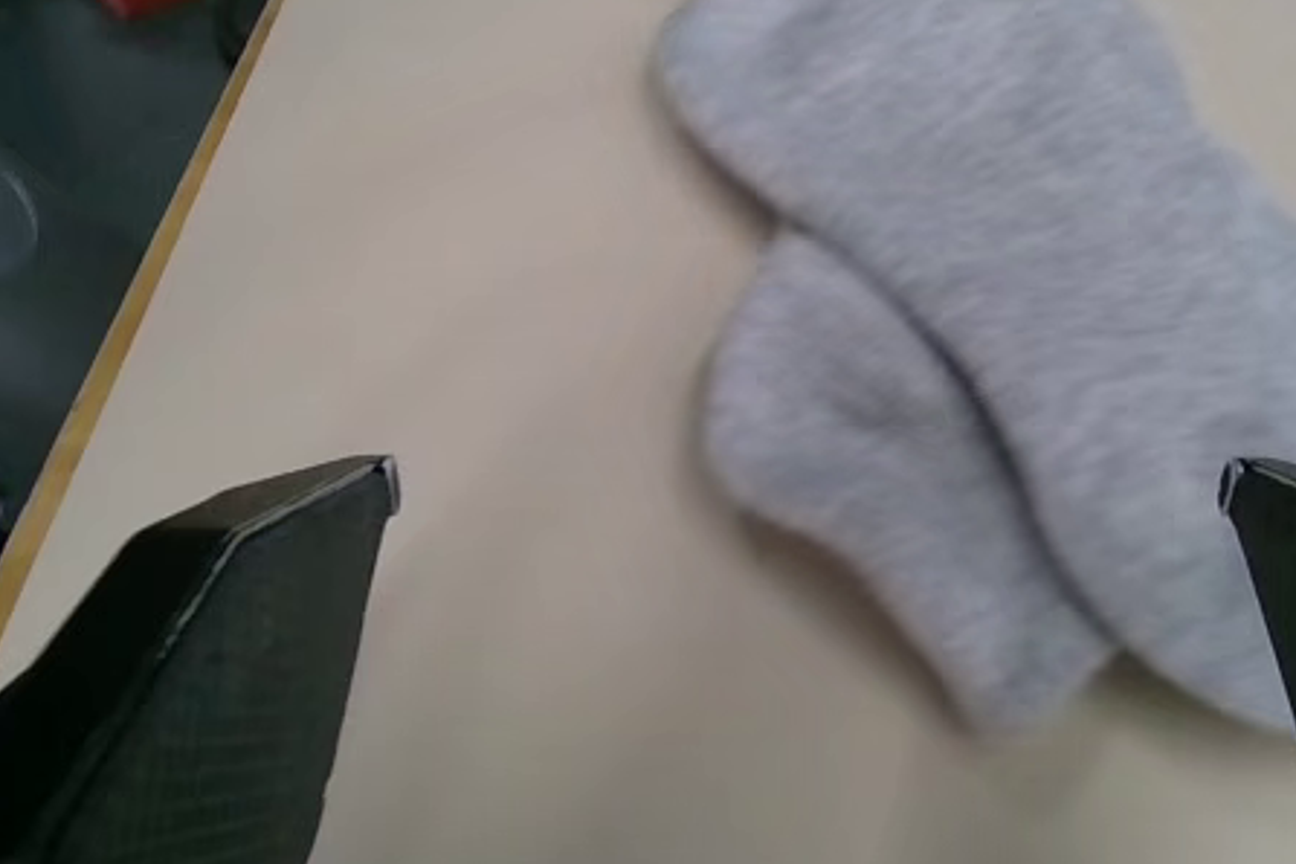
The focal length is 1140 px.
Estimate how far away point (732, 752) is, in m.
0.13
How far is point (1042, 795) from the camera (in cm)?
12.4
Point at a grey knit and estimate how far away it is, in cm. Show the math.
Location: (845, 436)
Edges: (732, 320), (1089, 677)
Span in pixels = sqrt((1089 - 732)^2 + (677 - 320)^2) = 505 px
Real span ≈ 6.8 cm
Depth = focal length * real span / span in pixels = 1140 * 6.8 / 505 = 15.4 cm
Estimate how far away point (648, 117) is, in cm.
19.5
